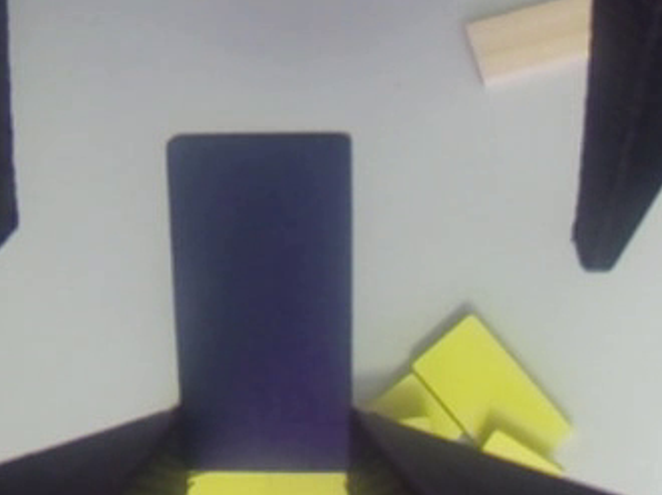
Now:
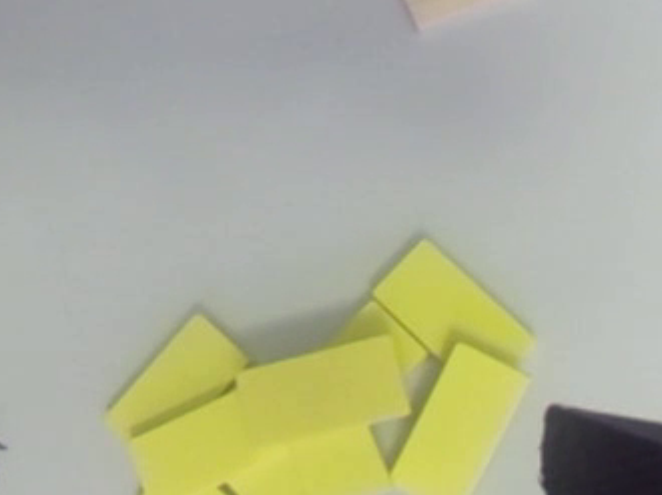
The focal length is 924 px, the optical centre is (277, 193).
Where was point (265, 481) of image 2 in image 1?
out of view
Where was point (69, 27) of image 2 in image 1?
[112, 38]
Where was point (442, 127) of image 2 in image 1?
[499, 194]
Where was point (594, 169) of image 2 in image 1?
[652, 256]
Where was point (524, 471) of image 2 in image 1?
out of view
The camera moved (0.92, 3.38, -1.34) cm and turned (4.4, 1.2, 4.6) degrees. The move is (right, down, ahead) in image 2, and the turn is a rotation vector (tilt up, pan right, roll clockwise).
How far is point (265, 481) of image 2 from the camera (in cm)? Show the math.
Same point in image 1: out of view, so can't triangulate
Depth by eye: about 23.7 cm
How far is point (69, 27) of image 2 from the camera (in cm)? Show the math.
Same point in image 1: (112, 38)
Lens distortion: too large to triangulate
Depth by eye: about 30.7 cm
